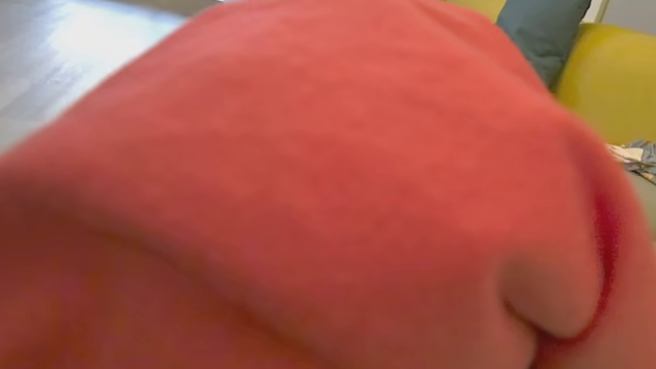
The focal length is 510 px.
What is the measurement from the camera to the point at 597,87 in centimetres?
141.0

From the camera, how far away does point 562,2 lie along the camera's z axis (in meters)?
1.608

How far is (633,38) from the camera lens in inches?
53.25

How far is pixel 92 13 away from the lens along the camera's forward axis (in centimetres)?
288.2

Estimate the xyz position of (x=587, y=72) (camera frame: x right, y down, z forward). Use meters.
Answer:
(0.795, -0.355, 1.482)

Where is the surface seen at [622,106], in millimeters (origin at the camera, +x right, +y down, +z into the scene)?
(796, -219, 1281)

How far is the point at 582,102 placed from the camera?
1.450 metres

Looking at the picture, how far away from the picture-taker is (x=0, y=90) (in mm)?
1729

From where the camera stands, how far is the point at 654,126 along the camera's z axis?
1.156 meters

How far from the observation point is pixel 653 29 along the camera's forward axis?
1542mm
